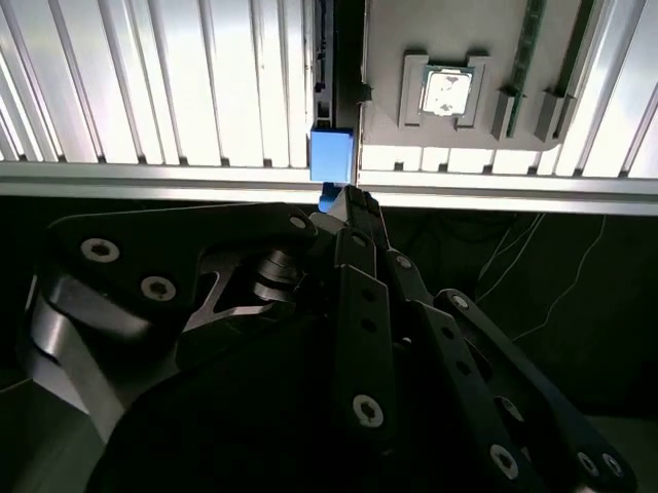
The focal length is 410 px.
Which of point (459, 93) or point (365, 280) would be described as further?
point (459, 93)

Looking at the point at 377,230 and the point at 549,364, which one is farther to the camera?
the point at 549,364

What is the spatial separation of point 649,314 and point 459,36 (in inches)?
66.65

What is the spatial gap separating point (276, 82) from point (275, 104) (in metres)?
0.018

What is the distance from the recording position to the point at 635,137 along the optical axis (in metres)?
0.340

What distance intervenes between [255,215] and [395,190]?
0.944ft

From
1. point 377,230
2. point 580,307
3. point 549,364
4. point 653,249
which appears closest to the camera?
point 377,230

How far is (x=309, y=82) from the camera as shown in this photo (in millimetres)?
334

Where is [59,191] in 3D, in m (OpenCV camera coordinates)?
(-0.266, -0.053, 0.399)

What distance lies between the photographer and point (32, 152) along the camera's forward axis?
38.1cm

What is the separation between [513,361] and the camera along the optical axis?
104mm

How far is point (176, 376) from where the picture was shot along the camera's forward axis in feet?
0.216

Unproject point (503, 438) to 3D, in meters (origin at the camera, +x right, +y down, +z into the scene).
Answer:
(0.031, 0.034, 0.072)

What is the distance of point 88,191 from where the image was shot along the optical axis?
15.66 inches

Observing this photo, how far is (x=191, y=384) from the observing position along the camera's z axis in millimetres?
64

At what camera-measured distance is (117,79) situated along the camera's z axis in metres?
0.340

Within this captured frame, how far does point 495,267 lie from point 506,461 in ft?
4.801

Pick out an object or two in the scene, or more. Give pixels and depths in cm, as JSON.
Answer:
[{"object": "ribbed table", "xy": [153, 83], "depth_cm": 34.1}, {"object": "grey plate", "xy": [391, 62], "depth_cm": 31.1}, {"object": "chip", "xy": [447, 91], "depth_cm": 31.0}]
